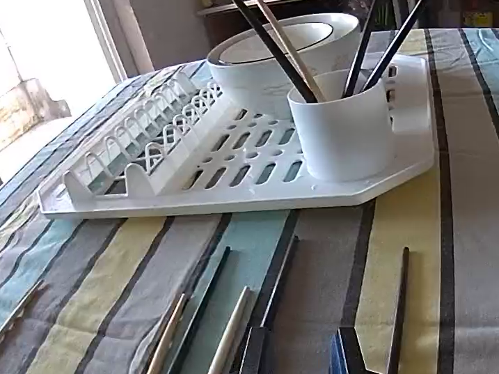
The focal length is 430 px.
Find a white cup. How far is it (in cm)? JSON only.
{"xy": [345, 136], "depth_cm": 27.4}
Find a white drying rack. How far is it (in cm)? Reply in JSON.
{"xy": [179, 151], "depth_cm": 38.4}
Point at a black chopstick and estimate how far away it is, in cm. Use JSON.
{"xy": [257, 26], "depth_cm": 28.5}
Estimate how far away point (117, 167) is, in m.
0.410
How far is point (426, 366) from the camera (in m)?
0.190
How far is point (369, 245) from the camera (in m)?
0.261
